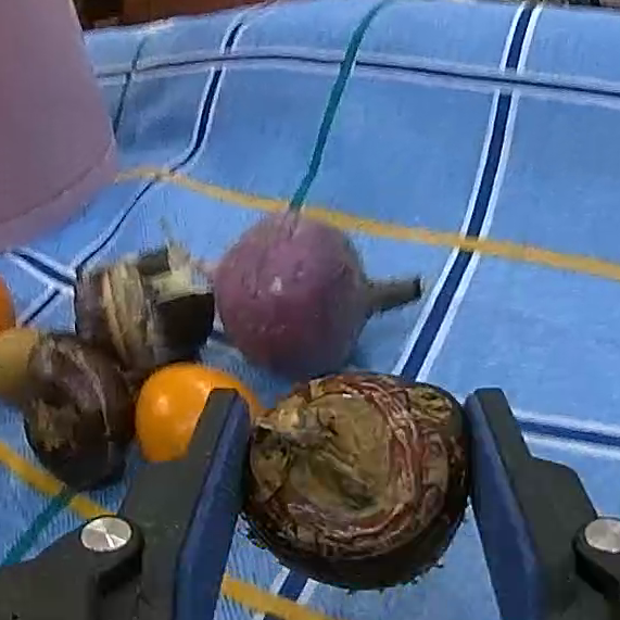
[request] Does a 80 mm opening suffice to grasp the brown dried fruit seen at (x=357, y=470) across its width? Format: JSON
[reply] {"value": true}
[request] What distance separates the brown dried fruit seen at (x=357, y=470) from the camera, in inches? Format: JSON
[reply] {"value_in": 3.9}
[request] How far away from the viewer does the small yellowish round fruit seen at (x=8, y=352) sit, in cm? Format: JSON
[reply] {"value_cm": 20.5}
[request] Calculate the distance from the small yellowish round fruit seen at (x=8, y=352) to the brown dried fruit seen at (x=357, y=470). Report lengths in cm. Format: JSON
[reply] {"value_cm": 15.9}
